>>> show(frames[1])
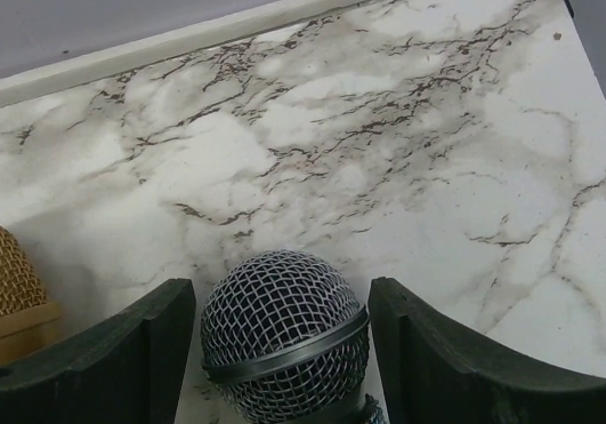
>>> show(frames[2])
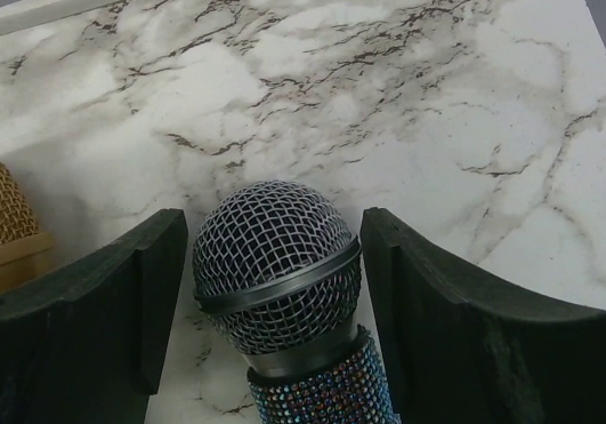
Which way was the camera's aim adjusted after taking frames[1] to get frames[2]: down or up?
down
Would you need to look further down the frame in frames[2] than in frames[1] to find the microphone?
no
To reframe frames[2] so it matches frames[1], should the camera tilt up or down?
up
